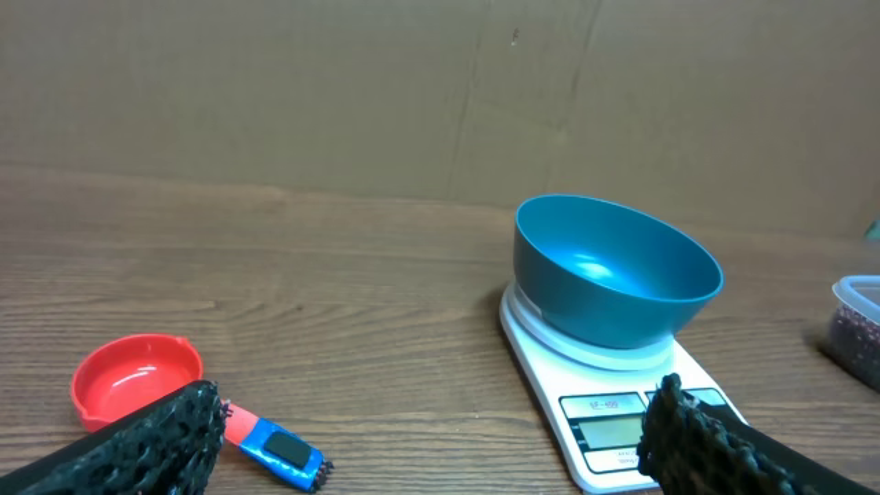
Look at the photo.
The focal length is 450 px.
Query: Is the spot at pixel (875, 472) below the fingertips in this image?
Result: Yes.
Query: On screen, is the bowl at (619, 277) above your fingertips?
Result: Yes.
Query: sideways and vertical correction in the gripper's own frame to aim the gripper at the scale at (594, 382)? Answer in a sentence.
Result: The sideways and vertical offset from the gripper's axis to the scale at (594, 382) is 0.113 meters right and 0.162 meters down.
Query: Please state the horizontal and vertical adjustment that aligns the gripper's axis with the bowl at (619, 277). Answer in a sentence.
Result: The alignment correction needed for the bowl at (619, 277) in the gripper frame is 0.172 meters right and 0.143 meters down.
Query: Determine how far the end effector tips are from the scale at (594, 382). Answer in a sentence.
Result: The distance from the fingertips to the scale at (594, 382) is 0.268 meters.
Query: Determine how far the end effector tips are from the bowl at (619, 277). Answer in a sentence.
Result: The distance from the fingertips to the bowl at (619, 277) is 0.380 meters.
